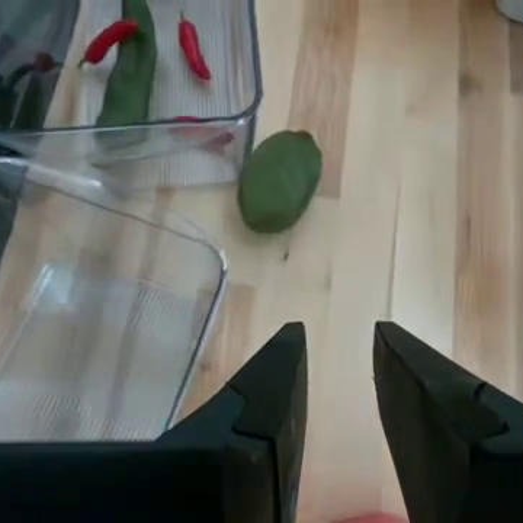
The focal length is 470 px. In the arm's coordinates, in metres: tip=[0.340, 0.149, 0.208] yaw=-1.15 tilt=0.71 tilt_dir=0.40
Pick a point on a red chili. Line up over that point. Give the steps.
Red chili: at (191, 44)
Where the gripper would land: (307, 406)
Error right in the image ≈ -0.095 m
Error up in the image ≈ 0.273 m
Image right, in the arm's axes = (cos(yaw), sin(yaw)) = (cos(-1.15), sin(-1.15)) = (0.408, -0.913)
Image up, in the arm's axes = (-sin(yaw), cos(yaw)) = (0.913, 0.408)
Move = error right × image right + error up × image up = -0.095 × (0.408, -0.913) + 0.273 × (0.913, 0.408) = (0.210, 0.198) m
Target = tip + move = (0.340, 0.149) + (0.210, 0.198) = (0.550, 0.347) m
Length of the move = √(0.210² + 0.198²) = 0.289 m
Lined up already (within 0.02 m)? 0.289 ≥ 0.02, so no
